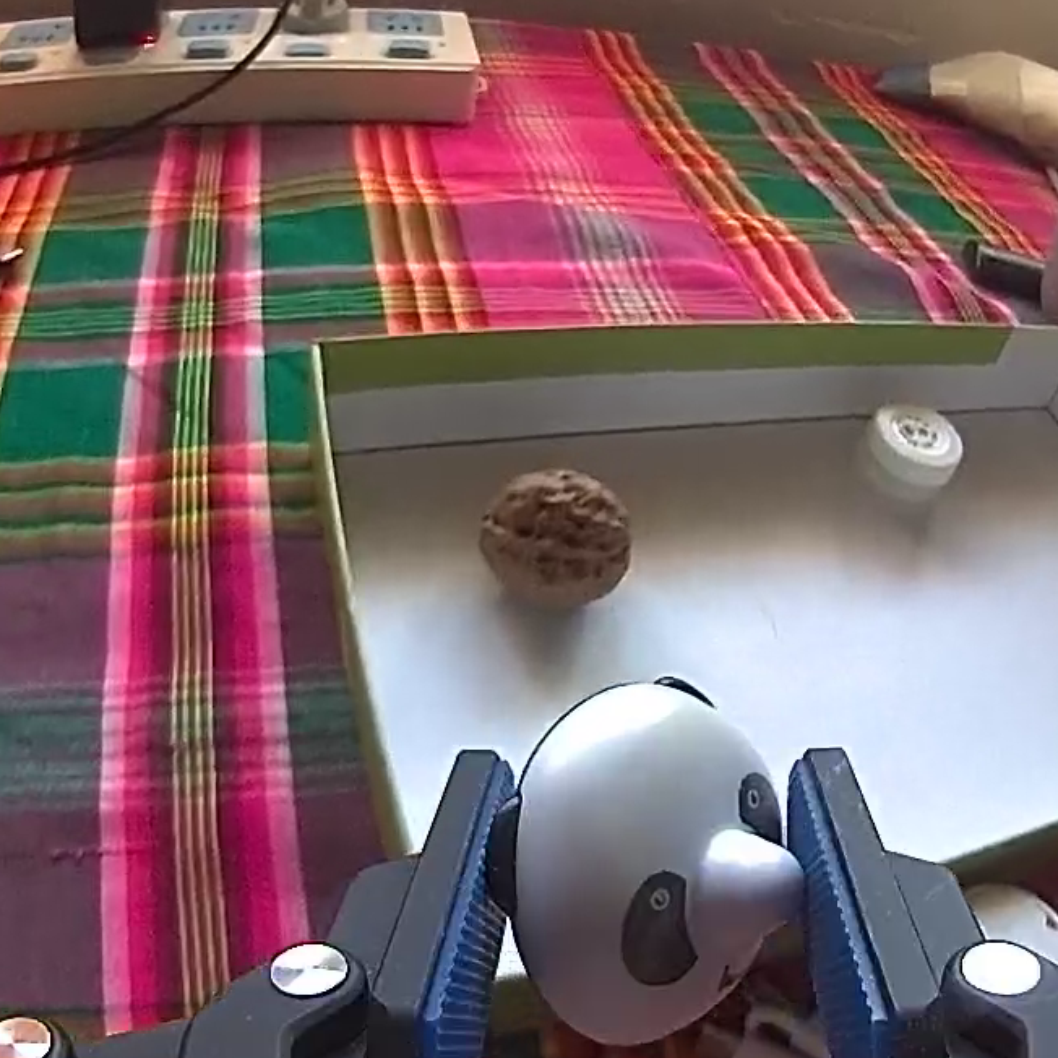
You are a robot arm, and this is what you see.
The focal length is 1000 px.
**Question:** Would a 1.9 inches slot accommodate the walnut at (552, 537) widthwise?
**Answer:** Yes.

**Question:** which is nearer, the walnut at (552, 537) or the shallow white box at (1057, 654)
**Answer:** The walnut.

